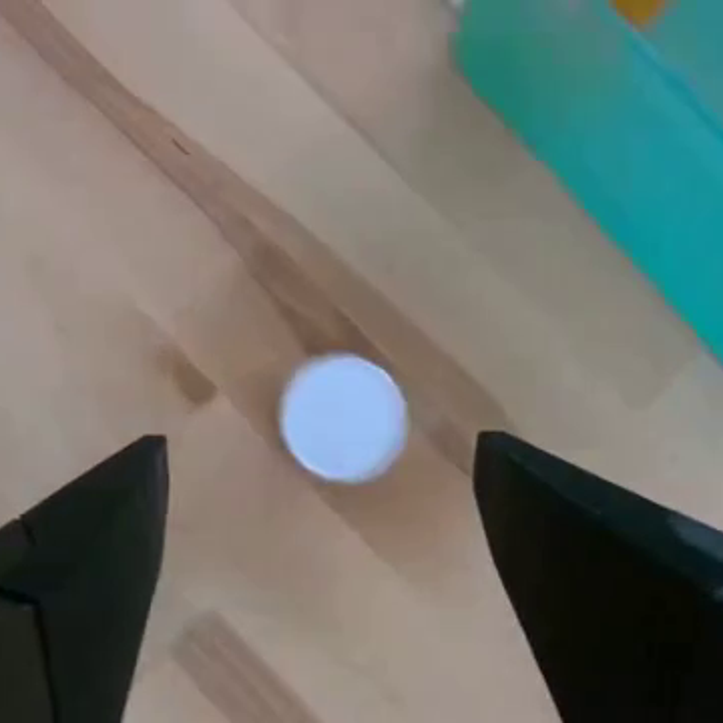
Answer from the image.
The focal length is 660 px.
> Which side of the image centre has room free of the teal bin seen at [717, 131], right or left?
left
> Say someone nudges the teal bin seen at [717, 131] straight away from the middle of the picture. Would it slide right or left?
right
